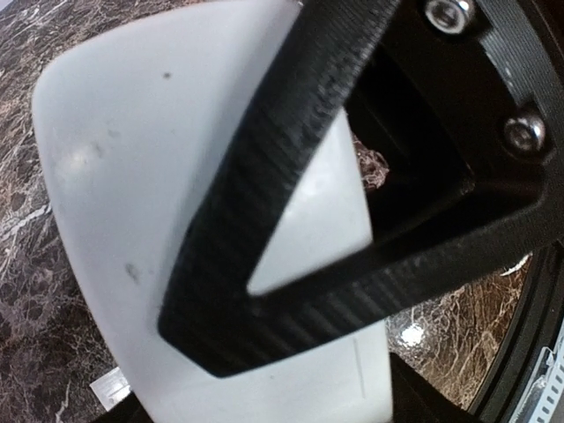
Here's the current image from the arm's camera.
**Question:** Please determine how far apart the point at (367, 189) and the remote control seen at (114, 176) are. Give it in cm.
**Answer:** 18.3 cm

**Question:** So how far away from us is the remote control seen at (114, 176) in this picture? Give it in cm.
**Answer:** 4.1 cm

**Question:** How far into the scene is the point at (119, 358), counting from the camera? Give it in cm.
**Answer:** 4.7 cm

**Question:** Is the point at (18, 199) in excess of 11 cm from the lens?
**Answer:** yes

